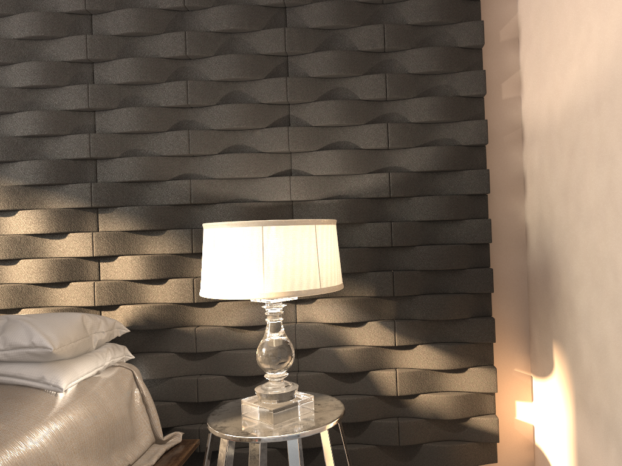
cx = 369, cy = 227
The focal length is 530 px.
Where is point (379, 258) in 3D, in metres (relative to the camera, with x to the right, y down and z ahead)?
(0.04, 0.13, 2.17)

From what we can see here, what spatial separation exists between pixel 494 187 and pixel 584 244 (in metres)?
0.70

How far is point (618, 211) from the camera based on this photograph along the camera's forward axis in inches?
53.1

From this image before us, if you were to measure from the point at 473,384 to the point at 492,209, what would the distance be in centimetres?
72

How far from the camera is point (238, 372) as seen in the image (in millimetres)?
2136

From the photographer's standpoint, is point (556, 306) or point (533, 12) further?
point (533, 12)

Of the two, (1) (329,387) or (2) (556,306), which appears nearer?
(2) (556,306)

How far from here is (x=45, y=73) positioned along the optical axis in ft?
7.05

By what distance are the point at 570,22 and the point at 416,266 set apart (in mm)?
1034

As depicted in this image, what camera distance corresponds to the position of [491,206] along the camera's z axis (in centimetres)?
223

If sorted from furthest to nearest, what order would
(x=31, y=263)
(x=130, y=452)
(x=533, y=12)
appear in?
1. (x=31, y=263)
2. (x=533, y=12)
3. (x=130, y=452)

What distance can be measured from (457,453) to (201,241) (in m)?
1.33

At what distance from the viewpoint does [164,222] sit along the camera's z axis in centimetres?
216

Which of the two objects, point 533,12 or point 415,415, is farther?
point 415,415

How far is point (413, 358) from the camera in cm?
216

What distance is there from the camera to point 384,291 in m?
2.14

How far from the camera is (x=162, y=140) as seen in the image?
217 cm

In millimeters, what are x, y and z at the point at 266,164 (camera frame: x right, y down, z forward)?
(-416, -258, 2162)

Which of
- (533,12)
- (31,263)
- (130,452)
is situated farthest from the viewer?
(31,263)

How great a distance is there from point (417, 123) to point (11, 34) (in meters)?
1.69

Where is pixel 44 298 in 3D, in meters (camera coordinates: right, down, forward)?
(-1.33, 0.29, 2.18)

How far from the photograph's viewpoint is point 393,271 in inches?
84.8

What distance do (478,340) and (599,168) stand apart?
0.94 metres
